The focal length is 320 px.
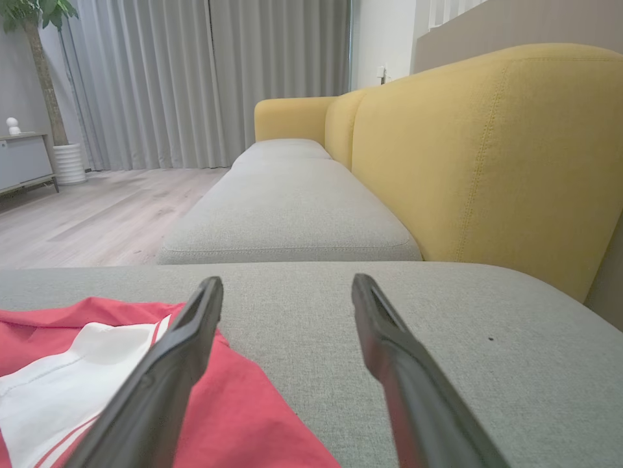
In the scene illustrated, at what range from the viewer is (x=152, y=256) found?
136.5cm

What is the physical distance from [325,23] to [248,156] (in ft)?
7.247

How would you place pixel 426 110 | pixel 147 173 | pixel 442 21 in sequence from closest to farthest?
pixel 426 110, pixel 442 21, pixel 147 173

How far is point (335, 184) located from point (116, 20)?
3.421m

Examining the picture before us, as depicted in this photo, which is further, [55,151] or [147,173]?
[147,173]

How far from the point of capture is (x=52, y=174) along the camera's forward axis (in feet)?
8.203

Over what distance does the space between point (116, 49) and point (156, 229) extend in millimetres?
2545

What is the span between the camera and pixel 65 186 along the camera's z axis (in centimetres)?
275.6

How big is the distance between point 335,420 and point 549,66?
602 mm

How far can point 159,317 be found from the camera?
287 mm

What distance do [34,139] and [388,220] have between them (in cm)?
286.8

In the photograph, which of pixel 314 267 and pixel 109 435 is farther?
pixel 314 267

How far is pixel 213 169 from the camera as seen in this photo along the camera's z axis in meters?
3.515

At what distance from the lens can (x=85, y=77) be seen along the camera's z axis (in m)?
3.157

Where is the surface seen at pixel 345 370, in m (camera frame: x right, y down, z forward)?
(0.028, 0.113, 0.259)

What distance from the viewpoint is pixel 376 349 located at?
0.261ft

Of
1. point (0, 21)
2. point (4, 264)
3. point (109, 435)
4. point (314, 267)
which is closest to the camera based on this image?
point (109, 435)

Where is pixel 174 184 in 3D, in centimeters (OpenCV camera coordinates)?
(-120.8, -44.1, 276.9)

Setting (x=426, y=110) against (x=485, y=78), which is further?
(x=426, y=110)

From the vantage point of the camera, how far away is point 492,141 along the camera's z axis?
0.553 m

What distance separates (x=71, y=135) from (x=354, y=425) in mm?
3954

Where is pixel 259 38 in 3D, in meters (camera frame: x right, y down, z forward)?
(-0.521, -1.922, 3.250)

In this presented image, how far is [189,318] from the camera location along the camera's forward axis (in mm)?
84
